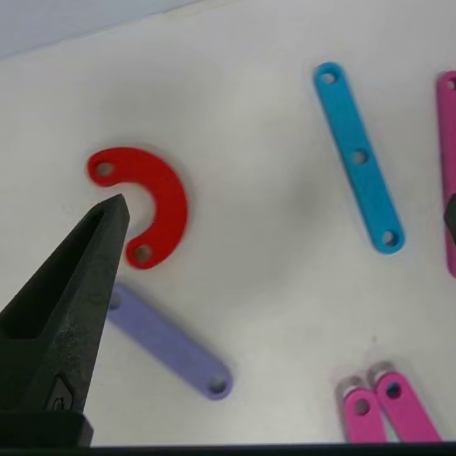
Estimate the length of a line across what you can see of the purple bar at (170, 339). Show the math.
True span ≈ 2.0 cm
Edges: (156, 358), (180, 328)
Apparent span = √((180 - 156)² + (358 - 328)²) = 38 px
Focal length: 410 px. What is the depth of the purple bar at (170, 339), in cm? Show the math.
Distance = focal length × true span / apparent span = 410 × 2.0 / 38 = 21.6 cm
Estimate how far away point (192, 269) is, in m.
0.23
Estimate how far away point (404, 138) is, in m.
0.25
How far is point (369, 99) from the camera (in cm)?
24.9
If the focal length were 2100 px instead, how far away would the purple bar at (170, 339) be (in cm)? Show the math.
Distance = focal length × true span / apparent span = 2100 × 2.0 / 38 = 110.5 cm
